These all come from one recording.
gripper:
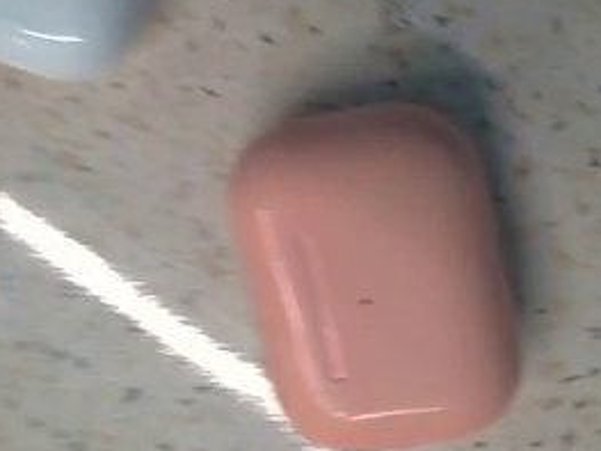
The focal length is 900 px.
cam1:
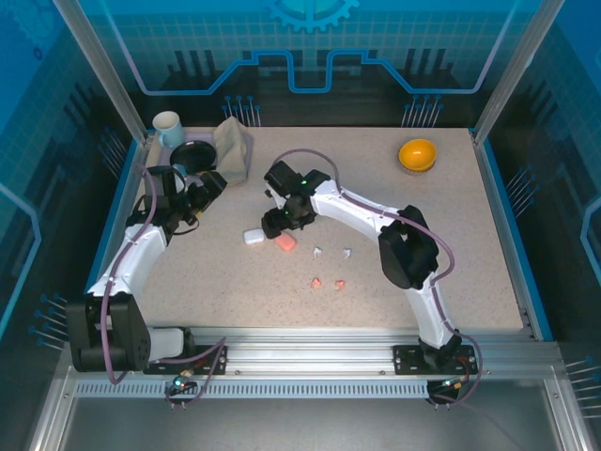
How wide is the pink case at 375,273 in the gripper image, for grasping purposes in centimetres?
The pink case at 375,273 in the gripper image measures 4.5 centimeters across.

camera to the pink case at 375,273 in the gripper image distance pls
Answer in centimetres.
The pink case at 375,273 in the gripper image has a depth from the camera of 14.7 centimeters.

